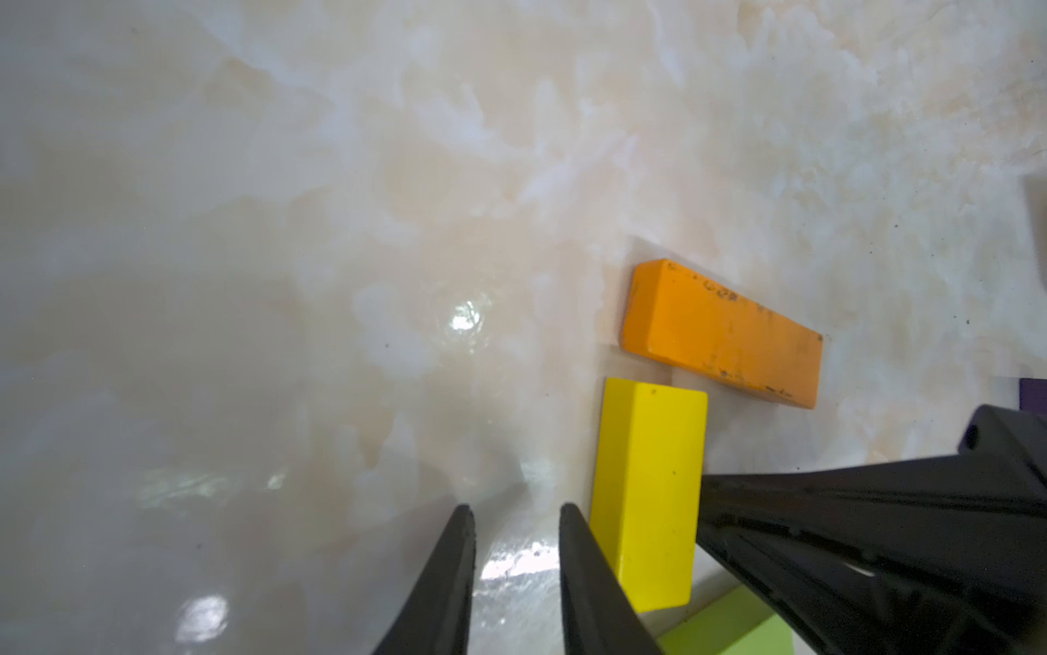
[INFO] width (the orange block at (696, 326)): 1.1 inches
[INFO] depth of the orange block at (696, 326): 4.6 inches
